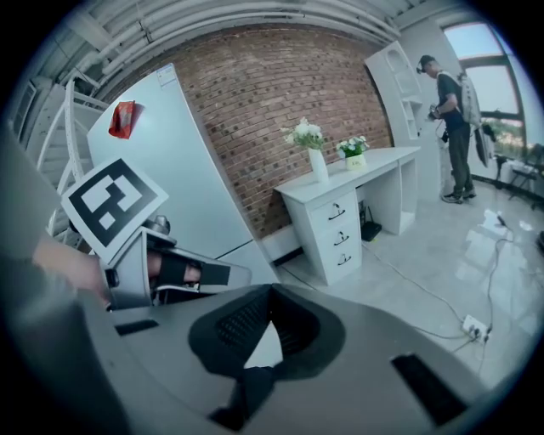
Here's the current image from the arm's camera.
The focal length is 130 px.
Q: Tell me how far it is between the drawers at (337, 223) and the spot at (239, 188). Use centimeters.
A: 78.3 centimeters.
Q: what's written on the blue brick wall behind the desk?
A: The brick wall is reddish-brown, not blue, and I don't see any writing on it.
Q: depth of the spot at (333, 172)
Use centimeters.
A: 77.2 centimeters.
Q: The drawers at (337, 223): less than 31 centimeters from camera? Write 1 for yes and 0 for no.
A: 0
Q: Guess how far the spot at (256, 206) is from the lens. Use centimeters.
A: 110.5 centimeters.
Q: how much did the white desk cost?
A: I can't tell the desk's price from a photo.
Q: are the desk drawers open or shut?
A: all shut
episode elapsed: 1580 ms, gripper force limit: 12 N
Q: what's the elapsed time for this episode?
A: The elapsed time is 1580 ms.
